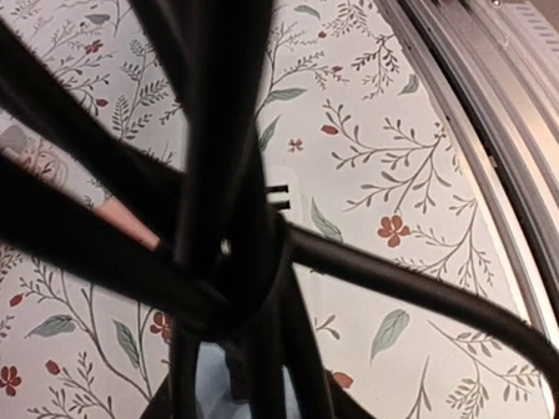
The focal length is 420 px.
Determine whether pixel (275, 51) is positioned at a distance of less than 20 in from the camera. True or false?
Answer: true
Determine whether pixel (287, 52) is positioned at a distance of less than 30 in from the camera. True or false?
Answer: true
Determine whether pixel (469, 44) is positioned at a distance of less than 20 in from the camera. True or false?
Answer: true
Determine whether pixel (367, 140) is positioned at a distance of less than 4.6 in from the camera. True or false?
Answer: false
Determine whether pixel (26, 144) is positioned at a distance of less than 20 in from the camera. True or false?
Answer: true
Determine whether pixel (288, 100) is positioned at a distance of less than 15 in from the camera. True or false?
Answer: true
